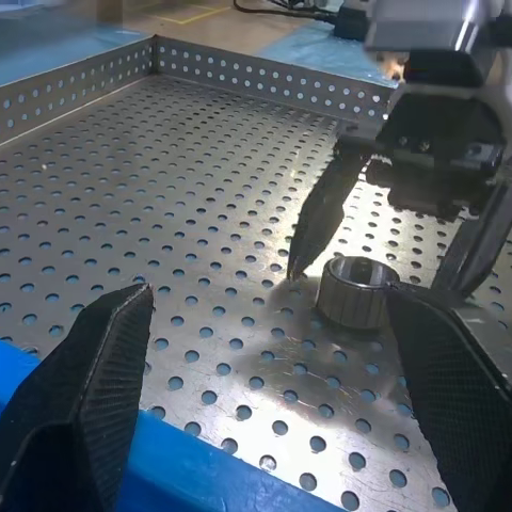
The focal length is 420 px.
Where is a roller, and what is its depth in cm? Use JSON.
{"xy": [355, 291], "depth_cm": 19.7}
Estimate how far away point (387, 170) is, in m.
0.206
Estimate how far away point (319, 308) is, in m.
0.215
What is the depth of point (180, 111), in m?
0.402
